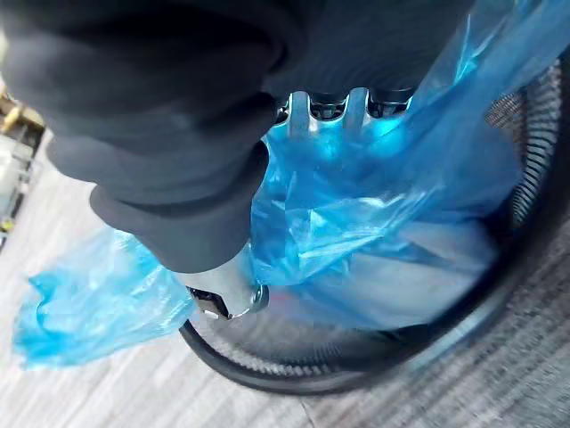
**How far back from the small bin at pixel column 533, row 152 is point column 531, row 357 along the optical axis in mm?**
Along the optical axis, point column 531, row 357 is offset behind the small bin at pixel column 533, row 152 by 45 mm.

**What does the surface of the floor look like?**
It is greyish with streaky, wood-like grain.

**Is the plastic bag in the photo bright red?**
No, it's blue.

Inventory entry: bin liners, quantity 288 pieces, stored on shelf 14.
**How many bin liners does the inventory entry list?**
The entry lists 288 pieces.

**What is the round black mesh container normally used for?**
Holding trash

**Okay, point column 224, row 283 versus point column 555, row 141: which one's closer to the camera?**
Between point column 224, row 283 and point column 555, row 141, the one that comes first in depth is point column 224, row 283.

